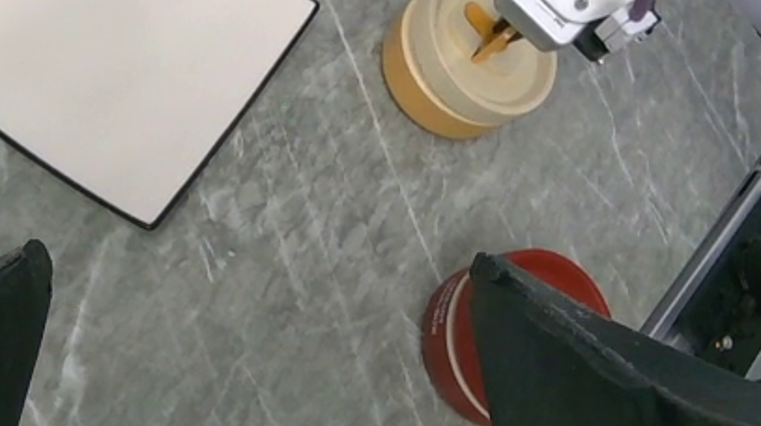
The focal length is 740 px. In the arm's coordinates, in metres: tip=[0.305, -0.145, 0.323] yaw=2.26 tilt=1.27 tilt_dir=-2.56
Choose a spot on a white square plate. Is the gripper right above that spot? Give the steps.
White square plate: at (79, 15)
Where the gripper would land: (101, 389)
Error right in the picture ≈ -0.041 m
Error up in the picture ≈ 0.231 m
Picture right, in the arm's axes = (cos(yaw), sin(yaw)) = (cos(2.26), sin(2.26)) = (-0.636, 0.772)
Picture up, in the arm's axes = (-sin(yaw), cos(yaw)) = (-0.772, -0.636)
Move = error right × picture right + error up × picture up = -0.041 × (-0.636, 0.772) + 0.231 × (-0.772, -0.636) = (-0.152, -0.179) m
Goal = tip + move = (0.305, -0.145) + (-0.152, -0.179) = (0.153, -0.324) m
Length of the move = √((-0.152)² + (-0.179)²) = 0.235 m
Lined up (within 0.02 m)? 0.235 ≥ 0.02, so no
